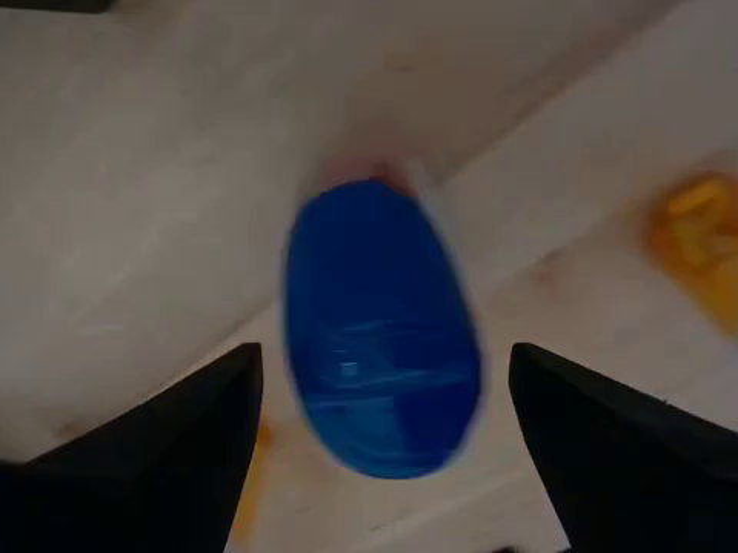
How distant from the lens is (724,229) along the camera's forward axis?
0.482ft

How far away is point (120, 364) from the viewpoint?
21.5 centimetres

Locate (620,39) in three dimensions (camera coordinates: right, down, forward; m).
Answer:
(0.077, -0.073, 0.155)

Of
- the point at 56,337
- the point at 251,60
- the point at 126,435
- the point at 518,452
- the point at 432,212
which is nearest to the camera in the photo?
the point at 126,435

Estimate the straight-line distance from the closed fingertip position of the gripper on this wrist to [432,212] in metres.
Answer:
0.086

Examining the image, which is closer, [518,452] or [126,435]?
[126,435]

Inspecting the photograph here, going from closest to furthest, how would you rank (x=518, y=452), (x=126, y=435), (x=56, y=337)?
(x=126, y=435) → (x=56, y=337) → (x=518, y=452)

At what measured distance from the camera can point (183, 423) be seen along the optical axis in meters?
0.066

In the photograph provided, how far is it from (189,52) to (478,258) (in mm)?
123

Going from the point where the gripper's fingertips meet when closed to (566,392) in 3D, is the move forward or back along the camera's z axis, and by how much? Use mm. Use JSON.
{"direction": "back", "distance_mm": 26}

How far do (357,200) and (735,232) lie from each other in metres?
0.109

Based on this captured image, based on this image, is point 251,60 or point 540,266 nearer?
point 251,60

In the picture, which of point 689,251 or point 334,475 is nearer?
point 689,251

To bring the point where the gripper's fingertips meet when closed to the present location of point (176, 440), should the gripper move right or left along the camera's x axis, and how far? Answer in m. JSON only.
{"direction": "left", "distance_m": 0.030}

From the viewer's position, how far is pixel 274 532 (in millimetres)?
266

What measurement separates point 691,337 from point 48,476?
0.229 m

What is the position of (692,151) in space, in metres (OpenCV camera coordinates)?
(0.108, -0.042, 0.171)

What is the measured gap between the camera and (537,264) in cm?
19.1

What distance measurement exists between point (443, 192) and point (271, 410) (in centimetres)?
12.5

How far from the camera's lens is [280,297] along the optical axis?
0.652ft

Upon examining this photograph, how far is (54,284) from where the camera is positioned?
197 mm

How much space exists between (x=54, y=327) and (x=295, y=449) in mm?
121

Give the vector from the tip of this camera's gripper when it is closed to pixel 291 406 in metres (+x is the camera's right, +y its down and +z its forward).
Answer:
(-0.041, 0.039, 0.116)

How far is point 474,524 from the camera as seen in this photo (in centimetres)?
26.1

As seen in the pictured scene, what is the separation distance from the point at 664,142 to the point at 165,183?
0.567 ft

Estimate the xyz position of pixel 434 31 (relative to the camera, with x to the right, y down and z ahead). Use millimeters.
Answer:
(20, -75, 154)

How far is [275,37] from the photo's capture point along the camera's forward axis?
0.155 metres
